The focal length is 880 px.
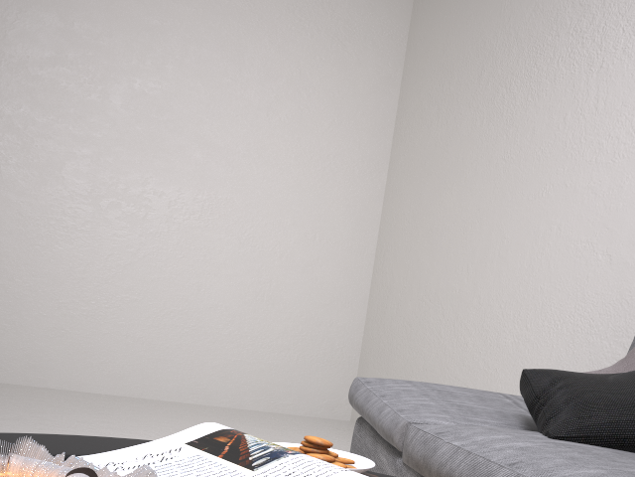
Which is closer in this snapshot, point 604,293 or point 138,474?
point 138,474

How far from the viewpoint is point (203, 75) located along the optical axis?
561 cm

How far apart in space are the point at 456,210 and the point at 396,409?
2.74 meters

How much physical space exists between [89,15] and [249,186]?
138cm

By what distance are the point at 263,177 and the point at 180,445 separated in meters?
4.70

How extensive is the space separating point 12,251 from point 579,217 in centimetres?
332

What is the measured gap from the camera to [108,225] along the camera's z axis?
5410 mm

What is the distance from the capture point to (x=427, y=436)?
1.89 metres

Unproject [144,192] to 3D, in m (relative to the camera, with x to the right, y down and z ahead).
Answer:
(-1.05, -0.28, 5.48)

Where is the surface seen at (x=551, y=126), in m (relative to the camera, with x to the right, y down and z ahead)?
(1.05, -0.50, 3.93)

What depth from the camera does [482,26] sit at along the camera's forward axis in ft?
15.9

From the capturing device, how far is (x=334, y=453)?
116 centimetres

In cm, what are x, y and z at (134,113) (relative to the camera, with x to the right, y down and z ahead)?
(-111, -75, 548)

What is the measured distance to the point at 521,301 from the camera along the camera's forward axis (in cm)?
390

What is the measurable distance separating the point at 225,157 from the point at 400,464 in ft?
12.6

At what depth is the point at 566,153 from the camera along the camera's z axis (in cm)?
376

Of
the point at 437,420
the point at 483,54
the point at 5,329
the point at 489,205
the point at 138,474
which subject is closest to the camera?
the point at 138,474

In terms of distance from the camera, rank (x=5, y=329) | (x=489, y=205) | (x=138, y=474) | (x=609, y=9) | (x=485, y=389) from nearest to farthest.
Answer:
(x=138, y=474)
(x=609, y=9)
(x=485, y=389)
(x=489, y=205)
(x=5, y=329)

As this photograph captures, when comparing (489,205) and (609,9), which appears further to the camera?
(489,205)

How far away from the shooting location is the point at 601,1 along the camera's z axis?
371 centimetres

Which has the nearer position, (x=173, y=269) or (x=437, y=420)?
(x=437, y=420)

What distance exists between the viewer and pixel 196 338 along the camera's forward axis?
5523 millimetres

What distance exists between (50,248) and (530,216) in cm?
289
